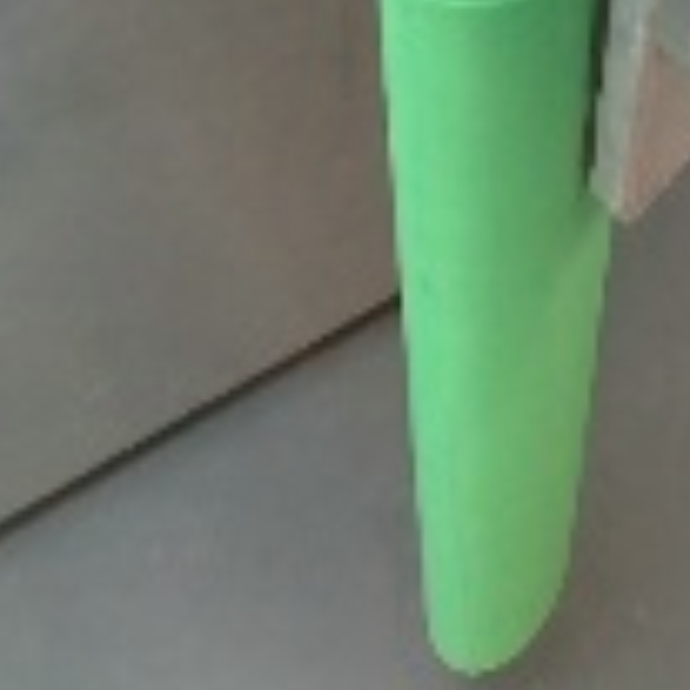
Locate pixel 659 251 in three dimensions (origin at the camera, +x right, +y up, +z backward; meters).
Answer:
(0.105, 0.023, -0.338)

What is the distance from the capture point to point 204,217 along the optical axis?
31.6 cm

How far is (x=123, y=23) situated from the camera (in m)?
0.301

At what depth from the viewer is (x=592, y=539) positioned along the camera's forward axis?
0.301m

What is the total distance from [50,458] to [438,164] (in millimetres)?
210

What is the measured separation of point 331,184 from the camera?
32.3cm

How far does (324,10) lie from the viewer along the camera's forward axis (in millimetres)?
313

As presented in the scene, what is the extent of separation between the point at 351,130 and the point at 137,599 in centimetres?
12.0

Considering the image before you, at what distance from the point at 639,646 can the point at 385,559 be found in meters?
0.074

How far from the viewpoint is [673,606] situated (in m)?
0.290

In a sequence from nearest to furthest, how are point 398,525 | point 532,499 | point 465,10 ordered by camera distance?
1. point 465,10
2. point 532,499
3. point 398,525

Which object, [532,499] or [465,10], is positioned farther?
[532,499]

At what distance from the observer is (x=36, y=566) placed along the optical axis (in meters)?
0.318

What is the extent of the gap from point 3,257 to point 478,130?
0.683ft

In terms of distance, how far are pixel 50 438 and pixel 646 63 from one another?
235 millimetres

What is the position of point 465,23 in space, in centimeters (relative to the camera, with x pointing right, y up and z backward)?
(1.4, 2.8, -11.8)

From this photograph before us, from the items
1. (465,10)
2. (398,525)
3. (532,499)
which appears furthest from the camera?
(398,525)

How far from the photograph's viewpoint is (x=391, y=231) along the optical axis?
33.1 centimetres

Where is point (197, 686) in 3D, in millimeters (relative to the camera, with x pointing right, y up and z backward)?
(-39, -70, -298)

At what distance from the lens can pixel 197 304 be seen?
0.320 m

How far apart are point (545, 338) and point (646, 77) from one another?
0.046m

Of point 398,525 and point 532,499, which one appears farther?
point 398,525
